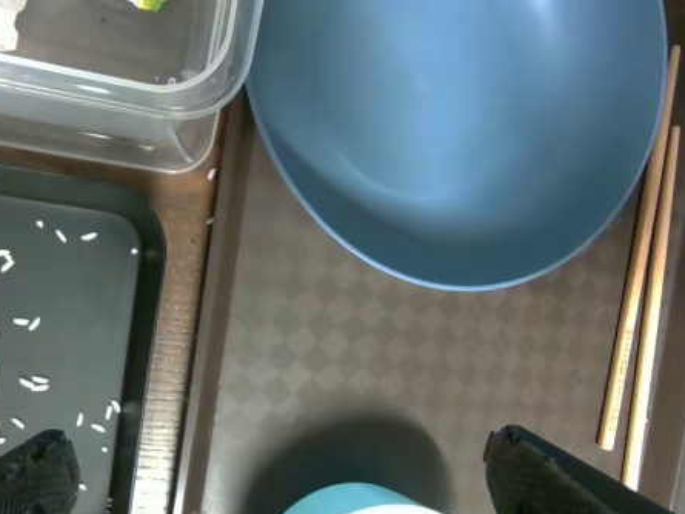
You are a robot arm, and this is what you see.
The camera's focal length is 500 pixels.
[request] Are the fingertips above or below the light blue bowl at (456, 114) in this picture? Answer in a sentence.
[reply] In the picture, the fingertips are below the light blue bowl at (456, 114).
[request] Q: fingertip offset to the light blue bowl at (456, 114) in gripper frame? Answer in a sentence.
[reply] The fingertips need to go 9.4 cm to the right, 3.4 cm up and 20.3 cm forward.
